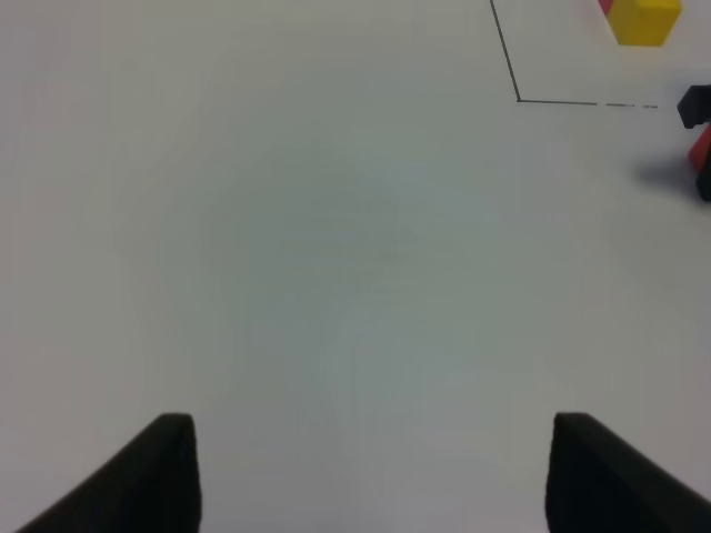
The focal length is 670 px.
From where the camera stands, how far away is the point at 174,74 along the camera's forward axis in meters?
0.481

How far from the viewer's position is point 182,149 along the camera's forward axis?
1.416ft

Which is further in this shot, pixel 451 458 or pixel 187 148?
pixel 187 148

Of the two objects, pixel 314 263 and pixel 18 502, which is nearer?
pixel 18 502

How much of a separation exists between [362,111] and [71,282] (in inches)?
8.63

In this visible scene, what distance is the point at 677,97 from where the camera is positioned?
19.34 inches

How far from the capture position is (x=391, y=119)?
461 millimetres

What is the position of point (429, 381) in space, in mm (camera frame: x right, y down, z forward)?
(37, 59, 334)

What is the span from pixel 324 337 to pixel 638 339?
16.4cm

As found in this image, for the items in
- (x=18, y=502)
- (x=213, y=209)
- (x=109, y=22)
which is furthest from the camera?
(x=109, y=22)

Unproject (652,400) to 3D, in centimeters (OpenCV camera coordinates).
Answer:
(14.6, 6.7, 33.3)

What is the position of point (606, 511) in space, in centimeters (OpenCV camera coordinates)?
(3.6, 3.6, 9.8)

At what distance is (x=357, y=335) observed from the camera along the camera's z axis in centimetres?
34.8

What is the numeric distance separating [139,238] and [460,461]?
0.697 feet

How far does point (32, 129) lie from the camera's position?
0.436 meters

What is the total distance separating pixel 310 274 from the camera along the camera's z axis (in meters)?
0.373

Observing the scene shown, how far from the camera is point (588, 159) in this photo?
444mm

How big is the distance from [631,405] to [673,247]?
0.381 ft

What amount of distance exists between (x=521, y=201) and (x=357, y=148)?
11.0 centimetres

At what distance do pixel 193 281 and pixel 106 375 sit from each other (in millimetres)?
67

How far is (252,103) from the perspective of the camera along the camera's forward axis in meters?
0.464

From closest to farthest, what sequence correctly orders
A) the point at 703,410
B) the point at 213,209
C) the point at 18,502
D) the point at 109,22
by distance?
the point at 18,502 < the point at 703,410 < the point at 213,209 < the point at 109,22

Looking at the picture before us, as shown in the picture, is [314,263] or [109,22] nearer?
[314,263]
